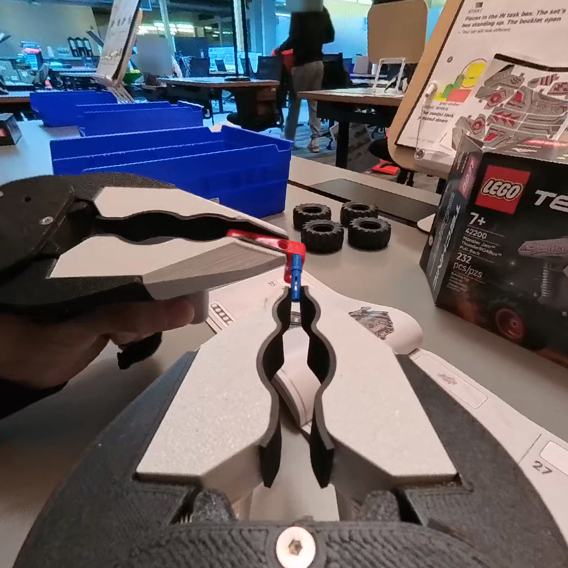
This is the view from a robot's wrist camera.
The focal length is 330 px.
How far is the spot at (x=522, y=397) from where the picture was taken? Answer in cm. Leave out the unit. 22.3
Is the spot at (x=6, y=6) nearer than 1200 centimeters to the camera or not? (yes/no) Yes.
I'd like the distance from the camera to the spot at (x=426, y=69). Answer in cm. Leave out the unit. 44.3
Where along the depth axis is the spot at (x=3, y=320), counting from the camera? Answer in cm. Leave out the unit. 17.1
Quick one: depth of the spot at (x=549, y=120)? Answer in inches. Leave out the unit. 13.0
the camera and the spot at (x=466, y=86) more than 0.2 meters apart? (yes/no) Yes.
